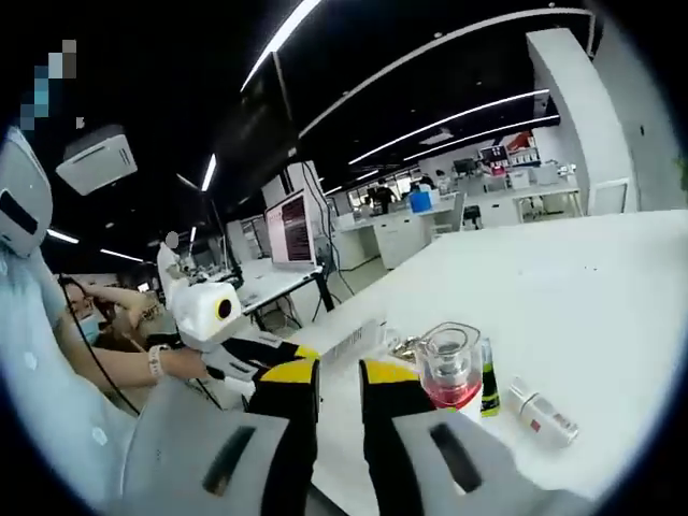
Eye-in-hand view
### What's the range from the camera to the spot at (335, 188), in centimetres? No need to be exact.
496 centimetres

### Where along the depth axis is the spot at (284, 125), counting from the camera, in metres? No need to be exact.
0.46 metres

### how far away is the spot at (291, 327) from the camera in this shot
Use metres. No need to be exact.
2.15 metres

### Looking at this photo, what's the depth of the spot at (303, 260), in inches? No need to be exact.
27 inches

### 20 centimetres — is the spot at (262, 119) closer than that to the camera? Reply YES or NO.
NO

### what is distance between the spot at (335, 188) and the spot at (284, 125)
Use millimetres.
4678 millimetres

